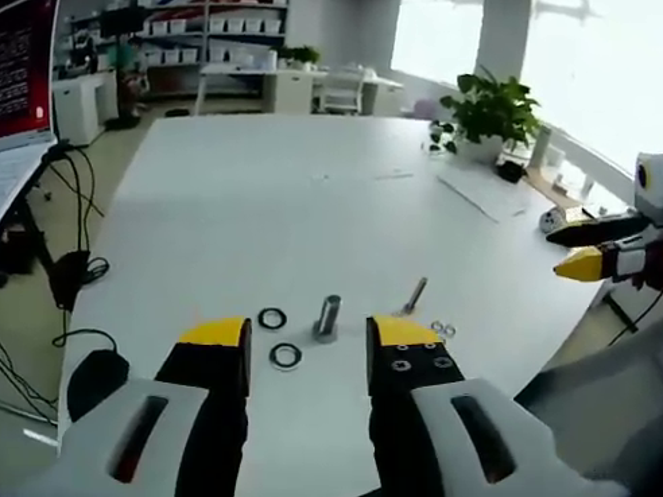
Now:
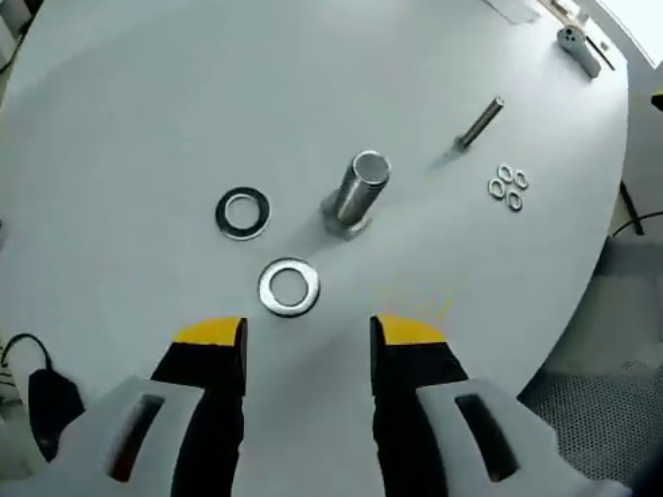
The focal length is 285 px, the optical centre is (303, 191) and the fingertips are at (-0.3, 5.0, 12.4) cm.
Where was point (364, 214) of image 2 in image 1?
[332, 329]
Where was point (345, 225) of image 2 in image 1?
[323, 335]
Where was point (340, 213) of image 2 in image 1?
[321, 328]
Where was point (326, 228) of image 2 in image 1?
[314, 336]
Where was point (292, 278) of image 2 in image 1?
[289, 353]
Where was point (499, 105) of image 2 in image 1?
[423, 282]
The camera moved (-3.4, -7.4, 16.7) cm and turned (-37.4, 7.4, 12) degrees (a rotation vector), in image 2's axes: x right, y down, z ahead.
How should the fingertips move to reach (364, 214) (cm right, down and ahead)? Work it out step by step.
Same point in image 1: (332, 329)
Lens distortion: too large to triangulate
Estimated depth: about 15.9 cm
Right of the camera = (x - centre x) * depth / focal length = (364 - 303) * 15.9 / 285 = 3.4 cm
Down from the camera = (y - centre y) * depth / focal length = (214 - 191) * 15.9 / 285 = 1.3 cm
Offset = (right, down, depth) - fingertips = (3.4, 1.3, 15.9) - (-0.3, 5.0, 12.4) = (3.7, -3.7, 3.5) cm
Would closing now pinch that exact spot? no
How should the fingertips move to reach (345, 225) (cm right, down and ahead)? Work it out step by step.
Same point in image 1: (323, 335)
Lens distortion: too large to triangulate
Estimated depth: about 17.3 cm
Right of the camera = (x - centre x) * depth / focal length = (345 - 303) * 17.3 / 285 = 2.5 cm
Down from the camera = (y - centre y) * depth / focal length = (225 - 191) * 17.3 / 285 = 2.1 cm
Offset = (right, down, depth) - fingertips = (2.5, 2.1, 17.3) - (-0.3, 5.0, 12.4) = (2.8, -2.9, 4.9) cm
Would closing now pinch that exact spot? no
